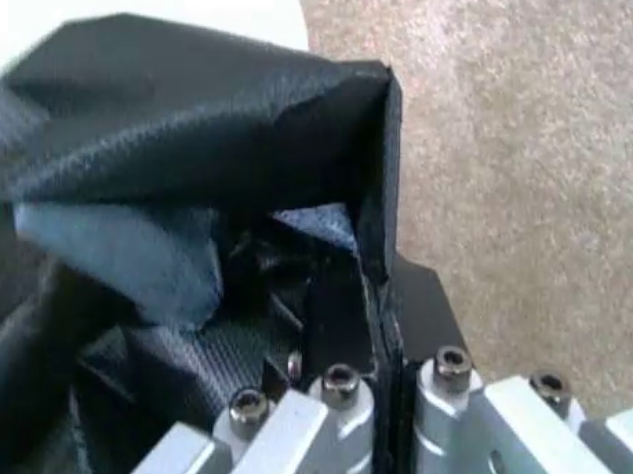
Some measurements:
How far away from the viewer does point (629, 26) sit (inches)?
16.4 in.
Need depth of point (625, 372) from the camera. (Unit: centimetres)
33.6 cm.
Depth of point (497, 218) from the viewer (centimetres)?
39.5 cm.
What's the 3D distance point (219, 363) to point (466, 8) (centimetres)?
43.3 cm.
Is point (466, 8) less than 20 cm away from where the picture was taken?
No.
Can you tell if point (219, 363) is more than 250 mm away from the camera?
No.
